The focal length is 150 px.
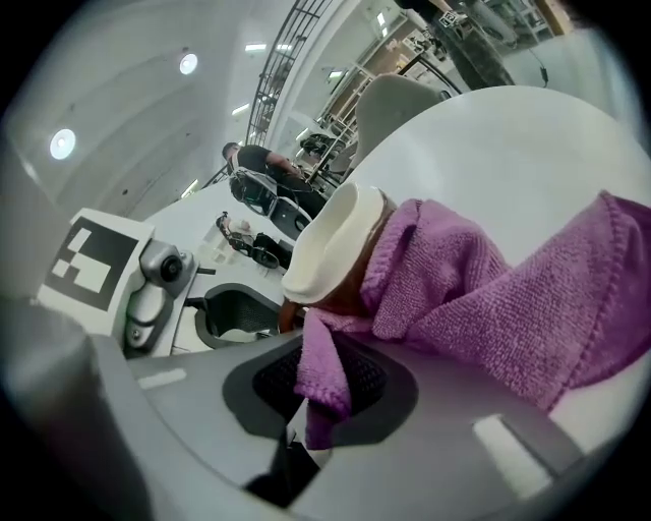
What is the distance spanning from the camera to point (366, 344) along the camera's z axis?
3.24 inches

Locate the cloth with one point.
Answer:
(477, 296)

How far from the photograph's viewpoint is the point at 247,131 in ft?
14.14

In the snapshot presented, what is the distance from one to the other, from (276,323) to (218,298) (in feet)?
0.17

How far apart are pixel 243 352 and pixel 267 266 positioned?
102.75 inches

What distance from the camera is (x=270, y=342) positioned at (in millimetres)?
83

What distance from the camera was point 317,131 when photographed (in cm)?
389.4

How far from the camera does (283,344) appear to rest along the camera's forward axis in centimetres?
8.0

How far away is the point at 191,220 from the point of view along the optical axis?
268.0 centimetres

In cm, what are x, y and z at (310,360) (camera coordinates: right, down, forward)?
(-0.8, 5.7, 7.3)

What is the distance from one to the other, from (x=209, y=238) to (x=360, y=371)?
11.822 ft

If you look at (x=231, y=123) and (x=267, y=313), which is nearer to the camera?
(x=267, y=313)

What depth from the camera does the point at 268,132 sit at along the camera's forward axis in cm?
410.6

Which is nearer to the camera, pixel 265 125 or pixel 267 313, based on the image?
pixel 267 313

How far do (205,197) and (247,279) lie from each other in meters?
4.24

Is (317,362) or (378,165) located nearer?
(317,362)

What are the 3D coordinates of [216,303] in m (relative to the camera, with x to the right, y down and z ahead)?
(-0.087, 0.039, 0.105)

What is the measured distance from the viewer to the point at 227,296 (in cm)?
11.4
